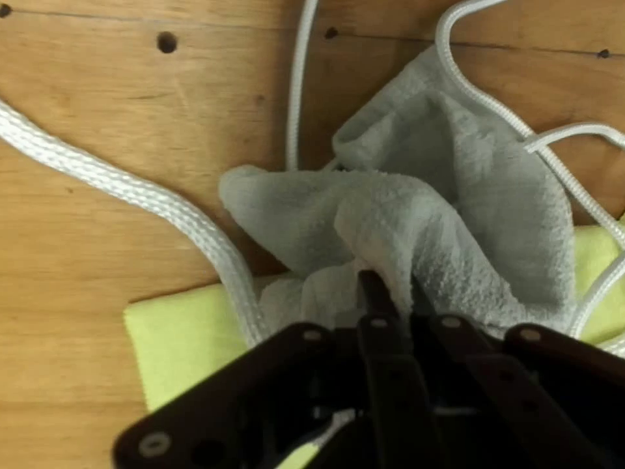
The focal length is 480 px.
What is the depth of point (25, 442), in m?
0.25
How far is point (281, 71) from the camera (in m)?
0.23
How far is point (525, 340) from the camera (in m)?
0.12
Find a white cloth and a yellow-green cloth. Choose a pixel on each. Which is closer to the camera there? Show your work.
White cloth: pixel (402, 204), depth ≈ 17.1 cm
Yellow-green cloth: pixel (182, 326), depth ≈ 24.2 cm
Comparison: 17.1 < 24.2
Closer: white cloth
